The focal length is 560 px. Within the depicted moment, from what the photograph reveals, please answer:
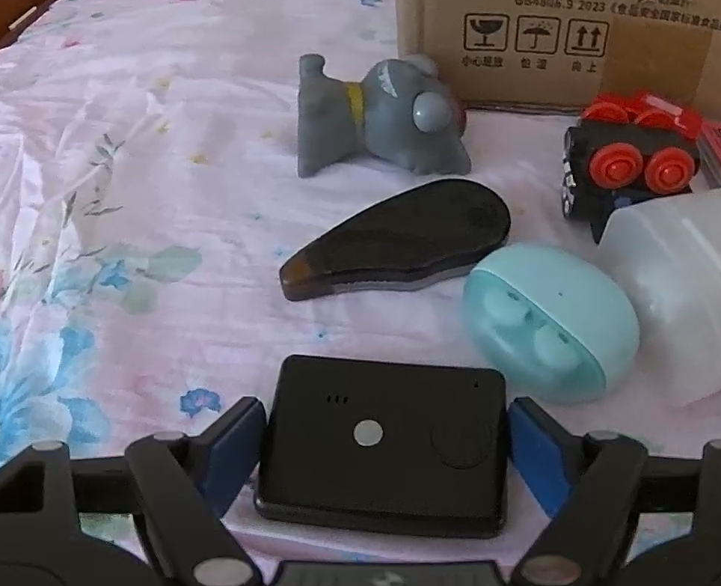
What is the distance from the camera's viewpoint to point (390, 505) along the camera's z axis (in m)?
0.130

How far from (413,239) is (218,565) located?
0.471 ft

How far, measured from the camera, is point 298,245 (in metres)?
0.207

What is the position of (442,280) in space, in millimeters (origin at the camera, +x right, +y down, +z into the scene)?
(29, -4, 193)

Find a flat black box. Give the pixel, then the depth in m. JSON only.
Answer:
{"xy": [385, 451], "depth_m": 0.138}

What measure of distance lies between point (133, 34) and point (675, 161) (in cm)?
34.0

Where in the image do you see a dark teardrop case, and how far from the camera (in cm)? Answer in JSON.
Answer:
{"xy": [401, 241], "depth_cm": 19.1}

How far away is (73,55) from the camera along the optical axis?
0.322m

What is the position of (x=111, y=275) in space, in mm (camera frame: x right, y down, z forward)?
(-95, -6, 198)

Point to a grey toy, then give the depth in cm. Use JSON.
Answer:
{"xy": [379, 121], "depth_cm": 21.0}

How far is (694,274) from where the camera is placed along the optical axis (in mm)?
142

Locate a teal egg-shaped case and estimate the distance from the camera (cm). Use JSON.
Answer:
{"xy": [551, 332], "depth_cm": 15.5}

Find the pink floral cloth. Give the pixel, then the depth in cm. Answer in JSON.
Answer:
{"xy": [79, 164], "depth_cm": 23.9}

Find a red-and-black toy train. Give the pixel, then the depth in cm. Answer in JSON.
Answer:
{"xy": [626, 164], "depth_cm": 16.9}

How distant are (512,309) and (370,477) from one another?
0.065 meters

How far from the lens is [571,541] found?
0.065 metres

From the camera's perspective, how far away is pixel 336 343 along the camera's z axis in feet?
0.586

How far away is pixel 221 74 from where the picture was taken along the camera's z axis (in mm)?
283

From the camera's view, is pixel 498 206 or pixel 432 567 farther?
pixel 498 206

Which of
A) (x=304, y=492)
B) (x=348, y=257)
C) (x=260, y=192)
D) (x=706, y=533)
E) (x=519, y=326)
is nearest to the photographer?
(x=706, y=533)

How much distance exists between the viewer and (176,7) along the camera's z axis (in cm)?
35.6

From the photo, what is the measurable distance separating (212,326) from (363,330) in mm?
52

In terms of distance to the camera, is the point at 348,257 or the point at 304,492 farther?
the point at 348,257
